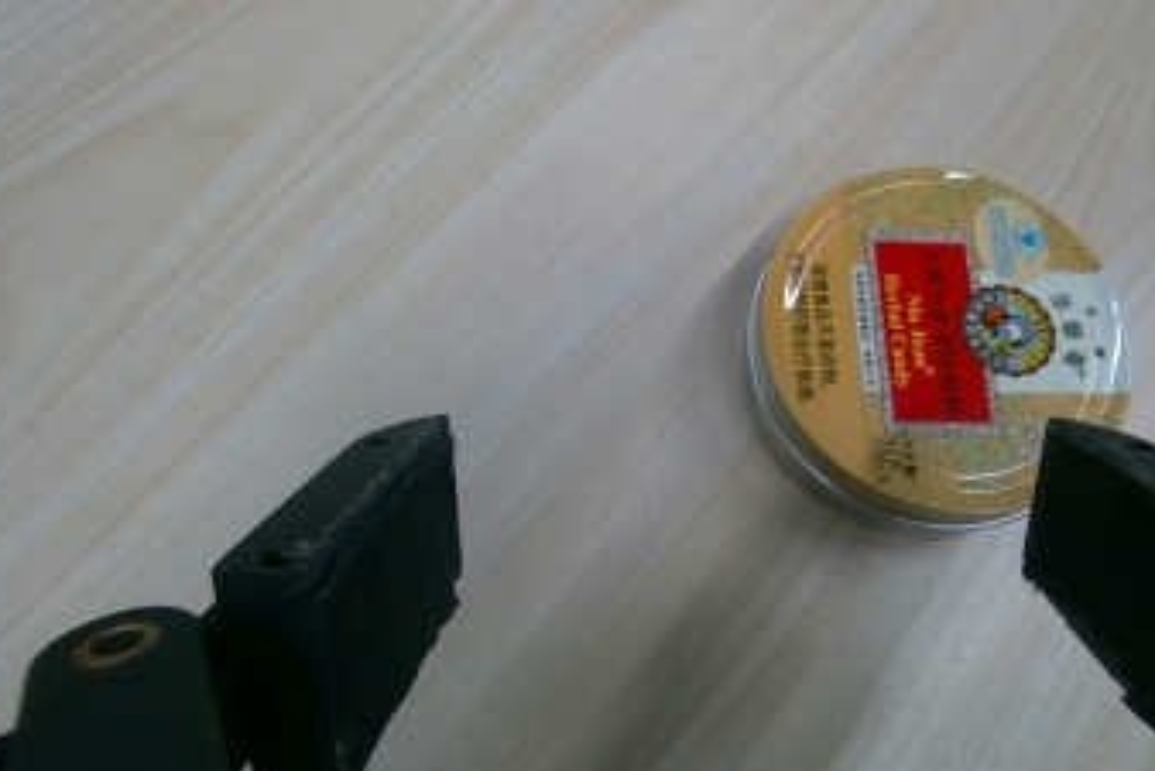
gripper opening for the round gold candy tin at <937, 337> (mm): 70
